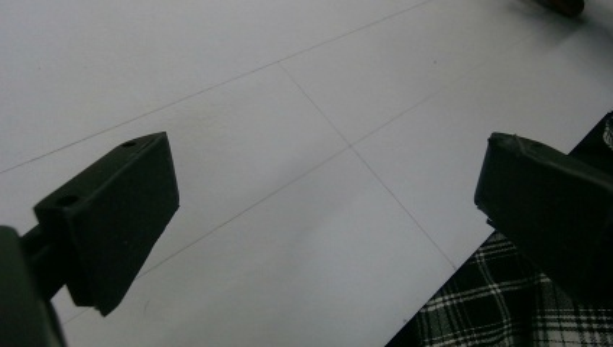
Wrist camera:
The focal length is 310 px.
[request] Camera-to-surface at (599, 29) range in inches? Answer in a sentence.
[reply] The estimated depth of the surface at (599, 29) from the camera is 14.8 inches.
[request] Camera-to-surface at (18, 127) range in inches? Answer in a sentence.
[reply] The estimated depth of the surface at (18, 127) from the camera is 7.4 inches.
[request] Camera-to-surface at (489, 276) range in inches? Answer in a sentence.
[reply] The estimated depth of the surface at (489, 276) from the camera is 7.9 inches.
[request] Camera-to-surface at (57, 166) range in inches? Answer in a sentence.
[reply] The estimated depth of the surface at (57, 166) from the camera is 7.1 inches.
